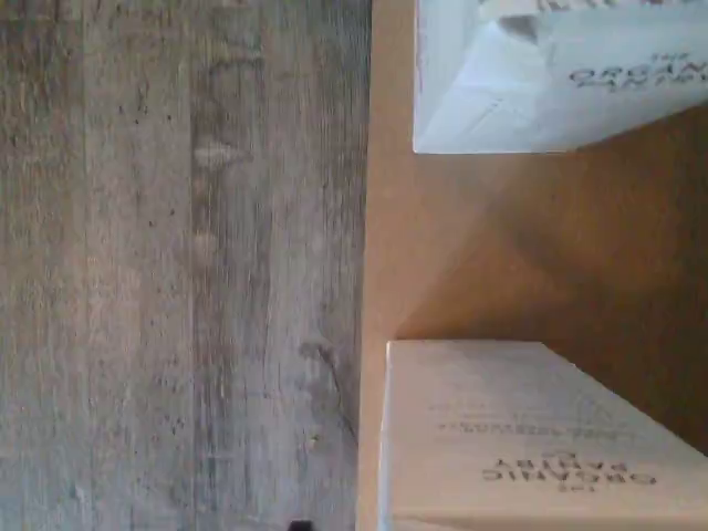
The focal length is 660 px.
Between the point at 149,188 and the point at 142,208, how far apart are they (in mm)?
11

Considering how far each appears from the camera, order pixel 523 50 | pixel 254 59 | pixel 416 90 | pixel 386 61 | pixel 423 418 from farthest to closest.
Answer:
pixel 254 59 > pixel 386 61 > pixel 416 90 > pixel 423 418 > pixel 523 50

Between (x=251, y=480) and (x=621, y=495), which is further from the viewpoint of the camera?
(x=251, y=480)

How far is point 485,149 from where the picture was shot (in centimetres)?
26.3

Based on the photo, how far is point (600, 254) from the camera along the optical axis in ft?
0.918

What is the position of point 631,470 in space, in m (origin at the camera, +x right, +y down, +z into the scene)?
(0.049, 0.035, 0.123)

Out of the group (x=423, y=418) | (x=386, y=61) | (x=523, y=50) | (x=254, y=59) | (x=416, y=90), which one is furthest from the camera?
(x=254, y=59)

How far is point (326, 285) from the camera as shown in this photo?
35.6cm

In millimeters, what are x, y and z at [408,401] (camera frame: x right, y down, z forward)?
(12, 33, 176)

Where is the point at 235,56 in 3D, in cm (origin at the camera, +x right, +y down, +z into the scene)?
(-6.6, -11.4, 34.5)

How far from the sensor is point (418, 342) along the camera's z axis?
0.910 feet

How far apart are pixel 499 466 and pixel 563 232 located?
0.174m

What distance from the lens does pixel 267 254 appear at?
35.4cm

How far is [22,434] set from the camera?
1.186ft

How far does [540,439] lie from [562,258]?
15.3 centimetres

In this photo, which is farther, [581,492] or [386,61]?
[386,61]

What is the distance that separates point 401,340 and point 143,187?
0.164m

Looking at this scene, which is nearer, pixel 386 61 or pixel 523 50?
pixel 523 50

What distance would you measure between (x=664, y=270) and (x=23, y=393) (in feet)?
1.063

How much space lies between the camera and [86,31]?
1.126ft

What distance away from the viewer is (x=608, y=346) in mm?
283

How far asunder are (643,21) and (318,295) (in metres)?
0.273

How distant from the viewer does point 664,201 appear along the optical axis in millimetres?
277
